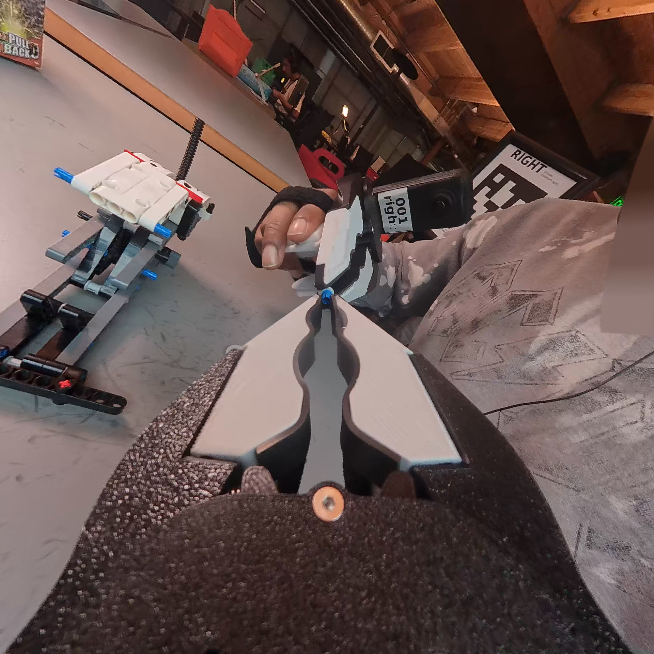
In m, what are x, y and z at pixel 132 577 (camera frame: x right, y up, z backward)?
(-0.030, -0.039, -0.043)

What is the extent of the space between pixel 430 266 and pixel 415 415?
1.377 ft

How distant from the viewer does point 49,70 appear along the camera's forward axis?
14.54 inches

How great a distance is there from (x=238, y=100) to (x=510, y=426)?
1.39m

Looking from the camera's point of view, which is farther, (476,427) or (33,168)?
(33,168)

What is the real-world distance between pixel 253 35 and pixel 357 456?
20.739 feet

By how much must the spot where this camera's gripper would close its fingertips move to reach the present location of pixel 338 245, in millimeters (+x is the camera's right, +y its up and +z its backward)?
(7, 36, -15)

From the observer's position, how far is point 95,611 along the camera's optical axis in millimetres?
39

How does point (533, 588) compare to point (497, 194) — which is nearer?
point (533, 588)

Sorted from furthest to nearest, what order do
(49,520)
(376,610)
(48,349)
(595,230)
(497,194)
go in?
(497,194) > (595,230) > (48,349) > (49,520) > (376,610)

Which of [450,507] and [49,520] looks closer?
[450,507]

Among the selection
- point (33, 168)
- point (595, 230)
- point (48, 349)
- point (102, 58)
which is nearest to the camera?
point (48, 349)

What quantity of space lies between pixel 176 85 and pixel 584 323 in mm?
853

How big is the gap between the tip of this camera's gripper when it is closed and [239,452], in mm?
101

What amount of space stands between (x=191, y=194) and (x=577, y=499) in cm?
36.2

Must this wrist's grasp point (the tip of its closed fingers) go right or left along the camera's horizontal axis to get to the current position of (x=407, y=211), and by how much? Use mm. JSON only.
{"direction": "right", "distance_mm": 75}

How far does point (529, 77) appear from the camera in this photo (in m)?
3.25

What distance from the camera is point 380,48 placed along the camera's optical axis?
475.9 cm

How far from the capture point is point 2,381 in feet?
0.41

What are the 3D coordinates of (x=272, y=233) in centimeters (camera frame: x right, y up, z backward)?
(-3.8, 6.6, -19.3)

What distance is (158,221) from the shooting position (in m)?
0.16

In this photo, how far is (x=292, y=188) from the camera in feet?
0.68

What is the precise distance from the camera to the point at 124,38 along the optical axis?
0.61 metres

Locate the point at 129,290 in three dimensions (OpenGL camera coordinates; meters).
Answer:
(-0.139, 0.026, -0.194)

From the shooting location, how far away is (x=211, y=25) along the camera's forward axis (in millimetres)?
1953

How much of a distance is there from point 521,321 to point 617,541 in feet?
0.58

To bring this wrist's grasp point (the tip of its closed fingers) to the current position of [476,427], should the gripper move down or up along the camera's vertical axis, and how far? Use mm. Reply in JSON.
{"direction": "down", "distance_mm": 40}
